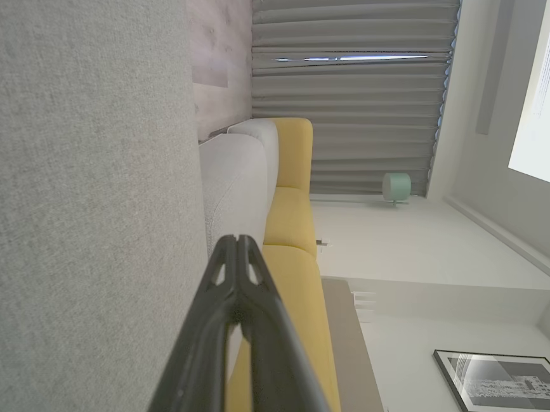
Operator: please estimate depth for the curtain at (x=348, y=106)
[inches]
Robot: 138.2 in, roughly.
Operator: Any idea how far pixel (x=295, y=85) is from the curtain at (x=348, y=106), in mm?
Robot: They're about 617 mm apart.
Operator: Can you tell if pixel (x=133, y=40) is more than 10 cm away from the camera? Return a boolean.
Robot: true
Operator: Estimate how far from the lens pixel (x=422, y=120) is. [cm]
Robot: 352.8 cm from the camera.
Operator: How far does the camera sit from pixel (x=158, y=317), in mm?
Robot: Pixel (x=158, y=317) sits about 240 mm away.
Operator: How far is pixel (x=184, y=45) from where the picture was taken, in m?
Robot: 0.321 m, roughly.
